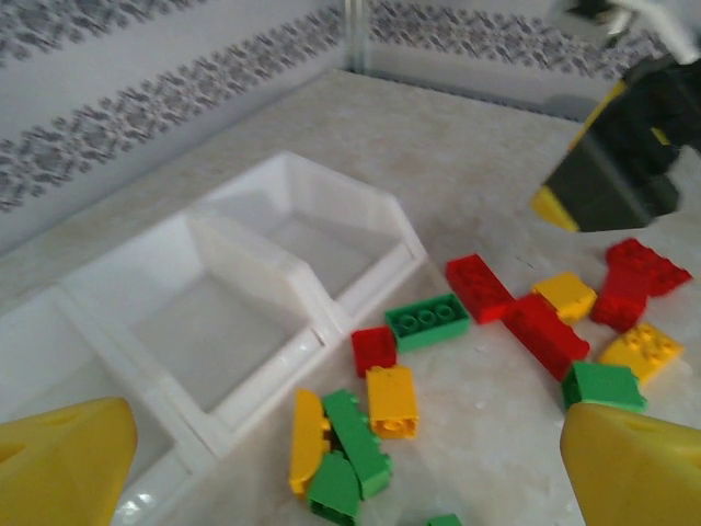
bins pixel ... 319,330
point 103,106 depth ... 52.0 centimetres
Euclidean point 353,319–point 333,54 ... 64.8 centimetres
